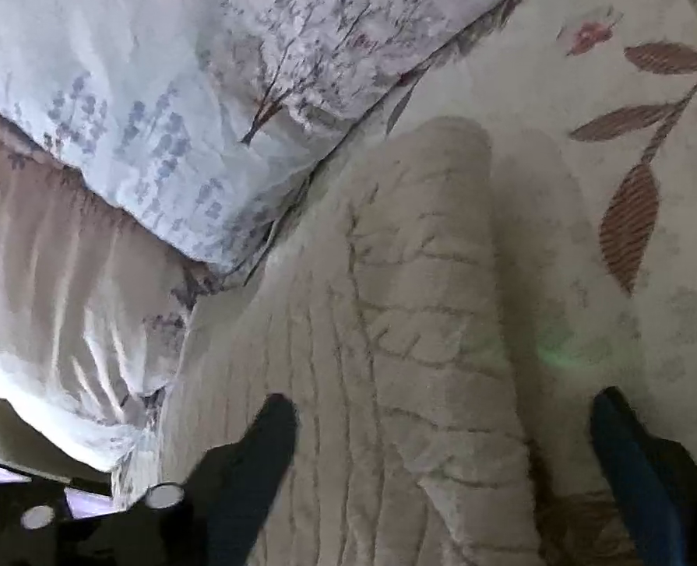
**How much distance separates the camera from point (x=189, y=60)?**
Maybe 21.7 cm.

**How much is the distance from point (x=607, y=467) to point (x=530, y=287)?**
Close to 6.5 cm.

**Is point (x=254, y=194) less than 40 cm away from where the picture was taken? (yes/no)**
yes

